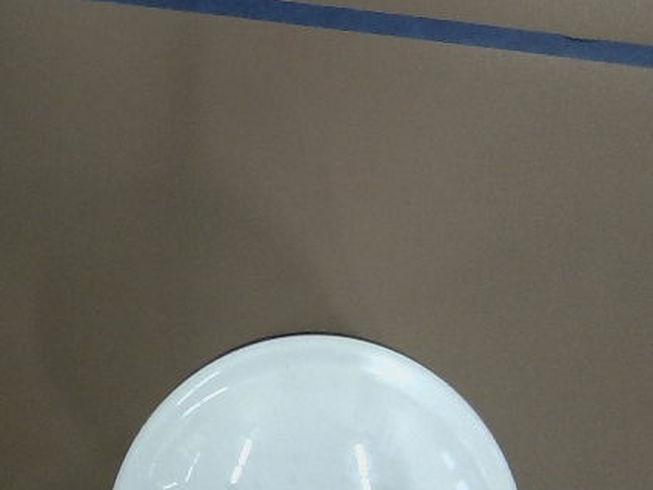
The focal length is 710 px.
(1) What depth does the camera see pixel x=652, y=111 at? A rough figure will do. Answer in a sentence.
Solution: Its depth is about 316 mm.
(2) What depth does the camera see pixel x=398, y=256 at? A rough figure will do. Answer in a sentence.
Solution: Its depth is about 307 mm.
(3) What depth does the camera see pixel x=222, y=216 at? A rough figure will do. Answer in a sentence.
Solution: Its depth is about 303 mm.
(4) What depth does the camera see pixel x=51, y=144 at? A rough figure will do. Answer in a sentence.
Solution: Its depth is about 300 mm.
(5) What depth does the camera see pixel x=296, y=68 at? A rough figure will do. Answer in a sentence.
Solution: Its depth is about 307 mm.
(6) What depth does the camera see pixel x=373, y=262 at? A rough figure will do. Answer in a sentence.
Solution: Its depth is about 306 mm.
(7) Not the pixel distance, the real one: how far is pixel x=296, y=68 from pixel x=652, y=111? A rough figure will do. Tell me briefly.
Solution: approx 153 mm
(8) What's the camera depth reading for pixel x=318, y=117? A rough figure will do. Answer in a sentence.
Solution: That's 307 mm.
